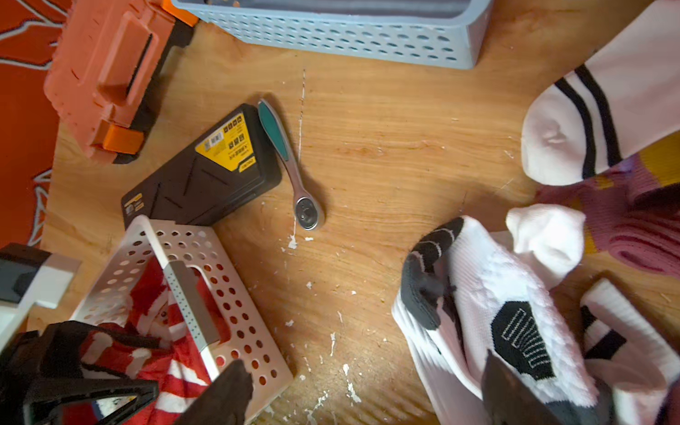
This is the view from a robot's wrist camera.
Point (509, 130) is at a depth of 226mm.
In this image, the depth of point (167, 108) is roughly 443mm.
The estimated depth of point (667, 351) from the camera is 170mm.
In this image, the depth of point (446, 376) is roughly 228mm.
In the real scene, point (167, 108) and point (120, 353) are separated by 296mm, point to point.
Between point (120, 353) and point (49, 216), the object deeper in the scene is point (49, 216).
